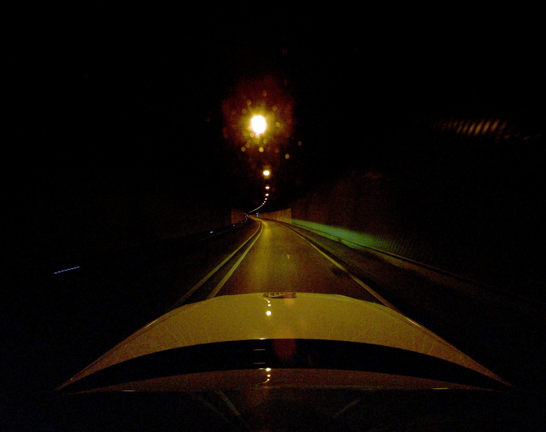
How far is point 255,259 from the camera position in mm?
7065

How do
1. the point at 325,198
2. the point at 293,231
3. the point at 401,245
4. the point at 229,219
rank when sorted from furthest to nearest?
1. the point at 229,219
2. the point at 293,231
3. the point at 325,198
4. the point at 401,245

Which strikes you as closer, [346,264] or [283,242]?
[346,264]

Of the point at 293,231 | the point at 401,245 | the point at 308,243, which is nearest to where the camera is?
the point at 401,245

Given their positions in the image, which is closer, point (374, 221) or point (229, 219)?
point (374, 221)

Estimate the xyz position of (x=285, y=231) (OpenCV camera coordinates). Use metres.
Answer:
(0.86, 1.57, 19.81)

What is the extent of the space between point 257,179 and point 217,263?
521 inches

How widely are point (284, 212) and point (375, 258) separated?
1482 inches

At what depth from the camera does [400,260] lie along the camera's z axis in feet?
17.6

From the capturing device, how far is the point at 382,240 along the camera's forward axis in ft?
20.2

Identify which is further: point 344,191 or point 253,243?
point 253,243

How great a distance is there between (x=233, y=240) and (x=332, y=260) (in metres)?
7.53

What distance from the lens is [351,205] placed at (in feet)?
29.0

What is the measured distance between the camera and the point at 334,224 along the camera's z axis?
11115mm

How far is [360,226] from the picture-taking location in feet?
25.5

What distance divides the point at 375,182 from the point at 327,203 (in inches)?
240

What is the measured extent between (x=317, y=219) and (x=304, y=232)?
4.96ft

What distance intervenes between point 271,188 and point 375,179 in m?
18.7

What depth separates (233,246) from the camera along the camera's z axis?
34.2 ft

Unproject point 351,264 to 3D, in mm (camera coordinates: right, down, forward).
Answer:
(2225, 1467, 6070)

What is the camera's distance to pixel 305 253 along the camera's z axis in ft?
26.6

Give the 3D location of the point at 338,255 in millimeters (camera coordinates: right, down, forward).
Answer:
(2250, 1460, 7413)

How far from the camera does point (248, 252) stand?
8547 mm
